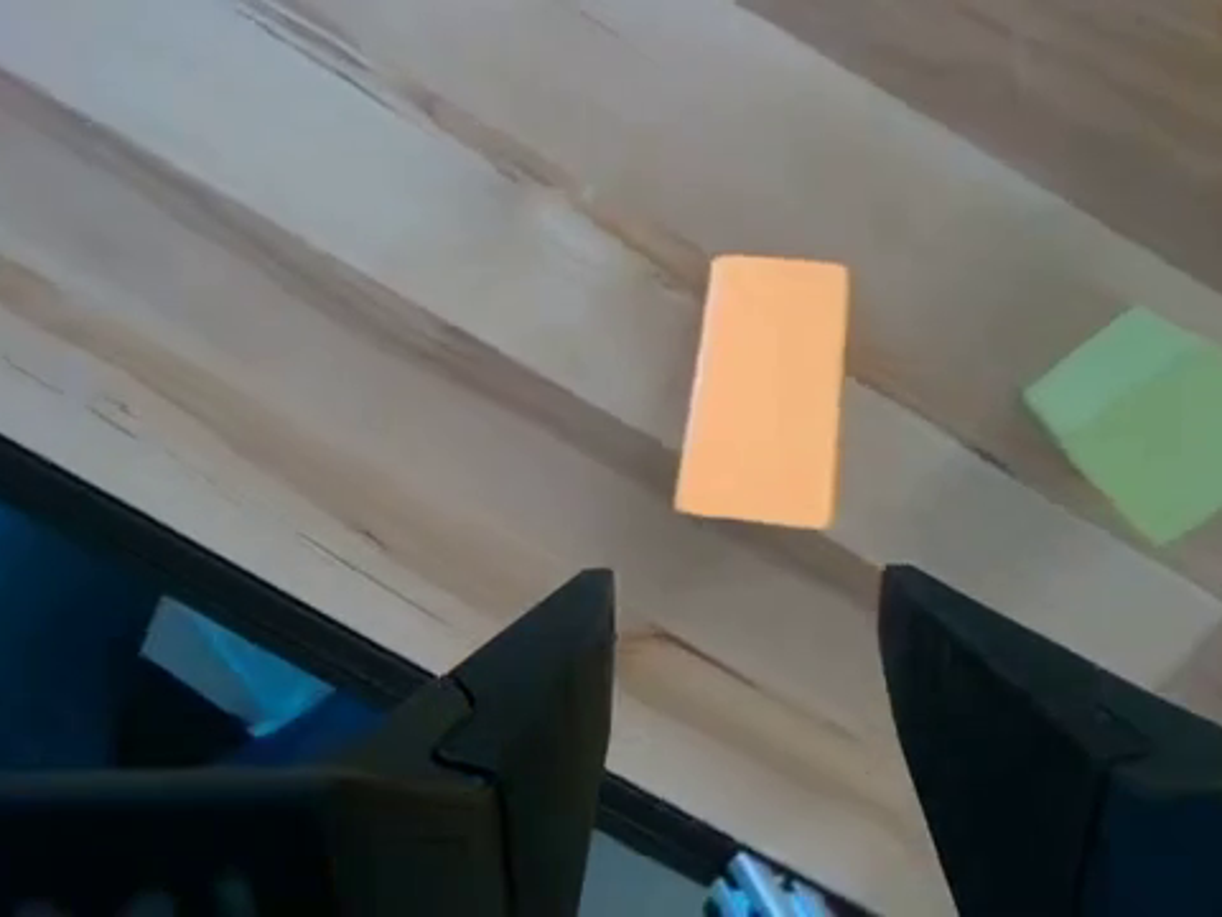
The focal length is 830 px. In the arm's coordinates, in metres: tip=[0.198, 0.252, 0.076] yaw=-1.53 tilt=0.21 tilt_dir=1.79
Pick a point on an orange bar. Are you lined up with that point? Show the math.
Orange bar: pixel (767, 390)
Spot straight below the gripper: (786, 477)
Offset right in the image: about -0.006 m
Offset up in the image: about 0.012 m
Image right, in the arm's axes = (cos(yaw), sin(yaw)) = (cos(-1.53), sin(-1.53)) = (0.041, -0.999)
Image up, in the arm's axes = (-sin(yaw), cos(yaw)) = (0.999, 0.041)
Move = offset right * image right + offset up * image up = -0.006 * (0.041, -0.999) + 0.012 * (0.999, 0.041) = (0.012, 0.006) m
New position = tip + move = (0.198, 0.252) + (0.012, 0.006) = (0.210, 0.258) m
Distance to move = sqrt(0.012^2 + 0.006^2) = 0.013 m
Lined up (within 0.02 m)? 0.013 < 0.02, so yes
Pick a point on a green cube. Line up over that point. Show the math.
Green cube: pixel (1159, 419)
Spot straight below the gripper: (786, 477)
Offset right in the image: about 0.064 m
Offset up in the image: about 0.009 m
Image right, in the arm's axes = (cos(yaw), sin(yaw)) = (cos(-1.53), sin(-1.53)) = (0.041, -0.999)
Image up, in the arm's axes = (-sin(yaw), cos(yaw)) = (0.999, 0.041)
Move = offset right * image right + offset up * image up = 0.064 * (0.041, -0.999) + 0.009 * (0.999, 0.041) = (0.012, -0.064) m
New position = tip + move = (0.198, 0.252) + (0.012, -0.064) = (0.210, 0.188) m
Distance to move = sqrt(0.012^2 + (-0.064)^2) = 0.065 m
Already lined up (within 0.02 m)? 0.065 >= 0.02, so no
